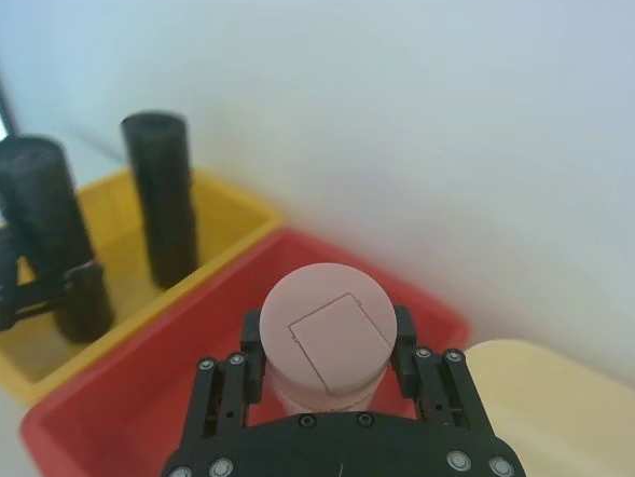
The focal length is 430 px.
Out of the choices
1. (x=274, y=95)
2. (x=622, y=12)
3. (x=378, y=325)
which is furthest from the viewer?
(x=274, y=95)

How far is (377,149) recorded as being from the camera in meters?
0.33

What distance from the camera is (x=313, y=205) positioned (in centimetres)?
39.6

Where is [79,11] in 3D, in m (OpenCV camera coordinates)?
(-0.276, -0.263, 0.485)

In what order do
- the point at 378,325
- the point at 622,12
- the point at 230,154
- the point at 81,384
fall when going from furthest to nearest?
the point at 230,154 → the point at 81,384 → the point at 622,12 → the point at 378,325

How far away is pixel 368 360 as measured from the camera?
0.15 metres

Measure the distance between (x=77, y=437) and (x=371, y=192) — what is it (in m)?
0.27

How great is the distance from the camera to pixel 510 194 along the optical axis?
0.28 m

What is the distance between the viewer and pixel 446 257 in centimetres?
33.0

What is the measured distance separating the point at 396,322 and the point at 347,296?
0.82 inches

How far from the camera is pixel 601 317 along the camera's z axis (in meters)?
0.28

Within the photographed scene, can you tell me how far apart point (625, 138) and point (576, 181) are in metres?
0.03

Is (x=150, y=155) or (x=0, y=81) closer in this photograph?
(x=150, y=155)

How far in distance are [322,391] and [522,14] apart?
0.725ft

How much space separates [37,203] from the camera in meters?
0.25

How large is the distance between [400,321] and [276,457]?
0.08m

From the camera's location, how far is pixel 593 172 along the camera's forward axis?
0.24 meters

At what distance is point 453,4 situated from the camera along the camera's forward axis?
0.816 ft

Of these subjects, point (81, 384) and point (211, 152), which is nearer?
point (81, 384)

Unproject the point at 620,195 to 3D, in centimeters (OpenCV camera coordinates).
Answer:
(17.0, -2.4, 23.9)

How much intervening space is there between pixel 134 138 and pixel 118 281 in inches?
6.79

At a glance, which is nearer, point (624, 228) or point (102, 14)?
point (624, 228)

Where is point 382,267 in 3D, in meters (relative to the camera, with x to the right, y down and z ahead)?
(0.057, 0.025, 0.377)
